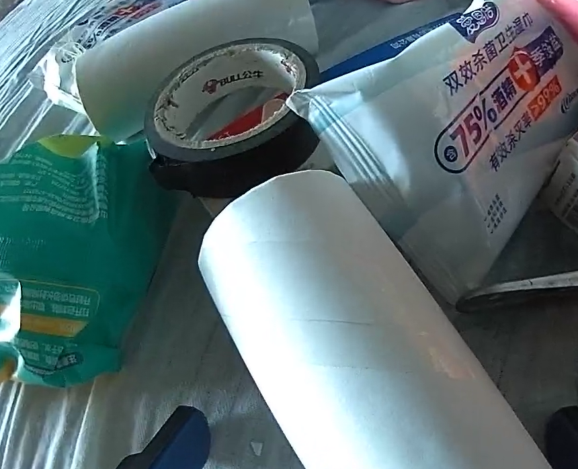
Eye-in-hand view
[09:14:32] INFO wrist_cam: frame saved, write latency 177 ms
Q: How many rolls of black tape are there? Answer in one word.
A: One
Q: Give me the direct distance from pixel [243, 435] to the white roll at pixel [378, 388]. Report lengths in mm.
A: It comes to 58 mm.
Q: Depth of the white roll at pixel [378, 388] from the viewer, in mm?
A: Roughly 68 mm from the viewpoint.
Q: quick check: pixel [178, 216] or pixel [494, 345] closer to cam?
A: It looks like pixel [494, 345] is nearer.
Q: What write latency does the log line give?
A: 177 ms
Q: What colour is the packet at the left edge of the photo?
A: Mostly green
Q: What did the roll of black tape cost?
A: Can't tell from the photo
